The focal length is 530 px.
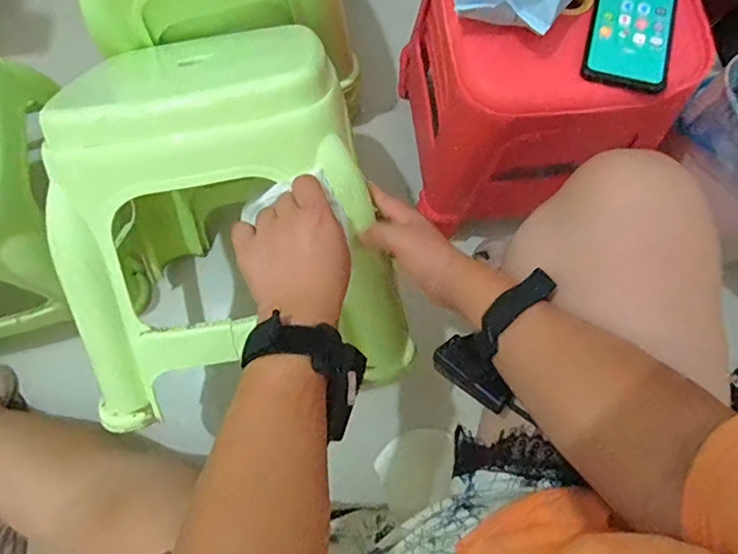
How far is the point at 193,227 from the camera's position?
2.632 ft

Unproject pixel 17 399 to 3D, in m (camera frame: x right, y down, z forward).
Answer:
(-0.517, 0.176, 0.803)

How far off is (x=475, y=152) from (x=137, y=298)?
1.743ft

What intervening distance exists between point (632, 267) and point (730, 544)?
0.176 metres

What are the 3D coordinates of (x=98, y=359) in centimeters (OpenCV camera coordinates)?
(-27.0, 8.0, 54.1)

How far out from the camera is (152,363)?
0.518m

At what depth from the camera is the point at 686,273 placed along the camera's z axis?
37.6 centimetres

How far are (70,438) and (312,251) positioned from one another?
1.542ft

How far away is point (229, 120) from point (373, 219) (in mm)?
154

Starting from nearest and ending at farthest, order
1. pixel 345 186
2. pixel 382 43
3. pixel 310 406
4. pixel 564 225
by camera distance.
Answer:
pixel 310 406 < pixel 564 225 < pixel 345 186 < pixel 382 43

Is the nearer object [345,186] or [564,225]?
[564,225]

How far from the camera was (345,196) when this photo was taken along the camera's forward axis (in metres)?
0.464

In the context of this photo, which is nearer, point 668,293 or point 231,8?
point 668,293

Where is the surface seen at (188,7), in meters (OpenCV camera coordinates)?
(-0.209, -0.312, 0.587)

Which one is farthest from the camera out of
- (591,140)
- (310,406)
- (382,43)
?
(382,43)

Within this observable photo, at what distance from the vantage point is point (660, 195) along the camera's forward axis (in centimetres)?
37.7

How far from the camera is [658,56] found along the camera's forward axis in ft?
1.613

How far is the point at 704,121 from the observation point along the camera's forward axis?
0.617 m

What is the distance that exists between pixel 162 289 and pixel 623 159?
66.7cm

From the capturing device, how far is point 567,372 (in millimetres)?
373

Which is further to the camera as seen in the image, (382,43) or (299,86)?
(382,43)

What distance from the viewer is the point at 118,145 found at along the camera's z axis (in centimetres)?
41.4

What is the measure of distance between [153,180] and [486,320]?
11.38 inches
